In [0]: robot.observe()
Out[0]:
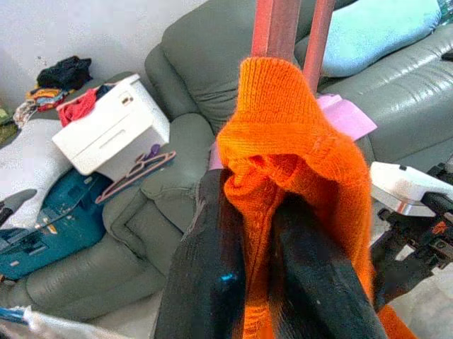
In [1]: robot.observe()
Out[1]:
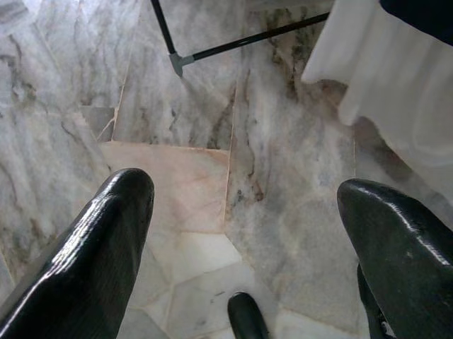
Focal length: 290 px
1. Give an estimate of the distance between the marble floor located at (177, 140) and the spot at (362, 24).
47.0cm
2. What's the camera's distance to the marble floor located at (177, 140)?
73.2cm
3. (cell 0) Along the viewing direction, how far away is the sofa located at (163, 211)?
110.0cm
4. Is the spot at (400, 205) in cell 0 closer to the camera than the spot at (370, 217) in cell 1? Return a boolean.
false
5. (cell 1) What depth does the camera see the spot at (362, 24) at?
49.5cm
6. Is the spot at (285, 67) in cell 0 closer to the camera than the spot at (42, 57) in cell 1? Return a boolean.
true
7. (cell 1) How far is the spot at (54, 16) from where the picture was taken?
84.7cm
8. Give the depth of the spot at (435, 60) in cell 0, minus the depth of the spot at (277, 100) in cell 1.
19.6cm
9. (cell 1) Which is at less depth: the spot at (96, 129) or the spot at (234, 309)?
the spot at (234, 309)
